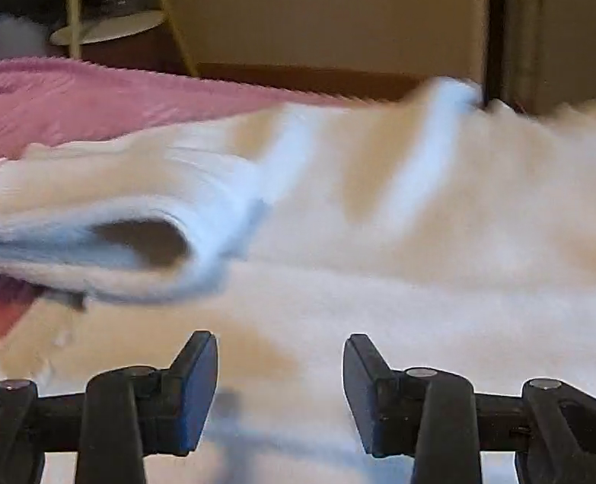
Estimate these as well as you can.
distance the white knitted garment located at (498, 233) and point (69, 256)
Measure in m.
0.193 m

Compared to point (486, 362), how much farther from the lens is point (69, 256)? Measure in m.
0.040 m

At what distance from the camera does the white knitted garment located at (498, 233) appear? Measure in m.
0.253 m

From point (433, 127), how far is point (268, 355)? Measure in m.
0.192 m

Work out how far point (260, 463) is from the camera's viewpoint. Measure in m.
0.164 m

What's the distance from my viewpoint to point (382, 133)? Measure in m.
0.327 m

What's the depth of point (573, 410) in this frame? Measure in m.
0.081 m

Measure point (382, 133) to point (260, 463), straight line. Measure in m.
0.218 m

